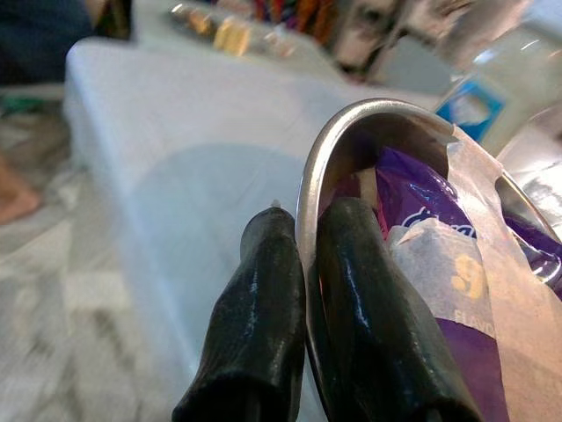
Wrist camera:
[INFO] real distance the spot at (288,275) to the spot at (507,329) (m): 0.09
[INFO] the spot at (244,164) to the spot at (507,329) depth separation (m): 0.08
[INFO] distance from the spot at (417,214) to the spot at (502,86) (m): 0.12
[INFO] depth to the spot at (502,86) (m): 0.20
